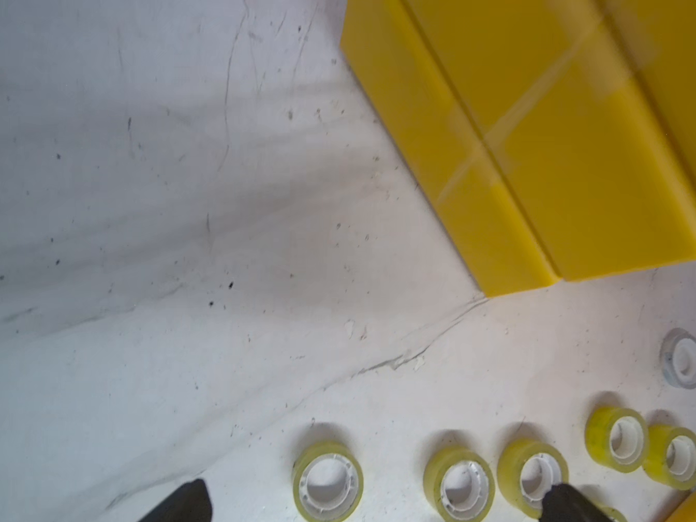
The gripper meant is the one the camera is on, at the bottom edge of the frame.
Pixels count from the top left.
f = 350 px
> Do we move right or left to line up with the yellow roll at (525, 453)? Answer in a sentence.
Relative to my fingers, the yellow roll at (525, 453) is on my right.
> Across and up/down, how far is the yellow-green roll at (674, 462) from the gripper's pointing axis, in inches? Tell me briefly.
It's 10.0 inches right and 6.4 inches down.
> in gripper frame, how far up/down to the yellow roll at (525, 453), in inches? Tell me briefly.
It's 4.4 inches down in the gripper's frame.
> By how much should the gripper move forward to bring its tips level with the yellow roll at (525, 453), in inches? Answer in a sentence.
The approach depth from the fingertips to the yellow roll at (525, 453) is about 4.5 inches.
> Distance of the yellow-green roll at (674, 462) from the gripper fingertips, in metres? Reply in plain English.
Straight-line range from the fingertips to the yellow-green roll at (674, 462): 0.337 metres.
